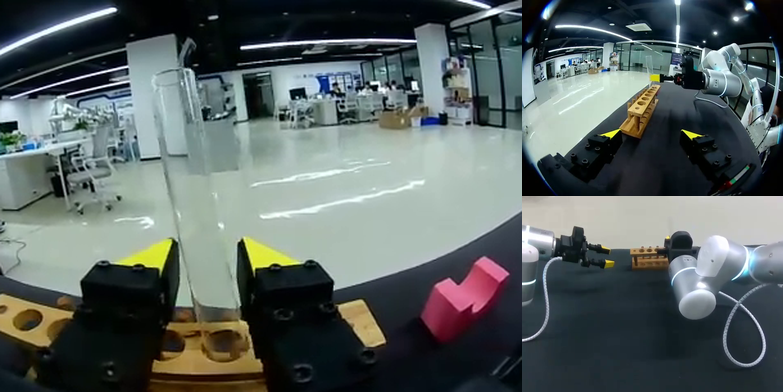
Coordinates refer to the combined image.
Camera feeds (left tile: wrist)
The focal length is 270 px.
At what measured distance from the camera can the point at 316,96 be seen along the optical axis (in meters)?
5.01

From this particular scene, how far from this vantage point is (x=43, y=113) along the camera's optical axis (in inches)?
154.27

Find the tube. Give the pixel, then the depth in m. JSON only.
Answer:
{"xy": [191, 166], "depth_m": 0.092}

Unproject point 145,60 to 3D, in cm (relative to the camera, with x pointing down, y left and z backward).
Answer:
(-235.7, 201.7, -405.1)

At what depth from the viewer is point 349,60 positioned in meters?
4.88

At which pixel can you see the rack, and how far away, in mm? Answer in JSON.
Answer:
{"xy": [207, 369], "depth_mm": 103}

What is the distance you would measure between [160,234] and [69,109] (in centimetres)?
316.6

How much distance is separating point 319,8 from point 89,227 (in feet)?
15.68

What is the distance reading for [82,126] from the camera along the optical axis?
12.010 ft

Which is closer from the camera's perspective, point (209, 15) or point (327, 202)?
point (327, 202)

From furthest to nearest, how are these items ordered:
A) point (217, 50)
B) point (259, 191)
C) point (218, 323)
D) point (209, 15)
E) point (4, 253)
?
point (217, 50), point (209, 15), point (259, 191), point (4, 253), point (218, 323)

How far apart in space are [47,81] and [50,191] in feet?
8.78

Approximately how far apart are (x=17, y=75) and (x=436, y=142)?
811.7 cm

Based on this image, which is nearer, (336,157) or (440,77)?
(336,157)

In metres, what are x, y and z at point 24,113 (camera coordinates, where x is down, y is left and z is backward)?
(-1.477, 4.854, -3.848)

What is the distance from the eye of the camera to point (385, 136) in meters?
4.55

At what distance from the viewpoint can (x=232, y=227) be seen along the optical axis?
2.16 m

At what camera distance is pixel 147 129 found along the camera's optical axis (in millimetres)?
4435

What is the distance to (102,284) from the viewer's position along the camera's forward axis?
0.07 metres
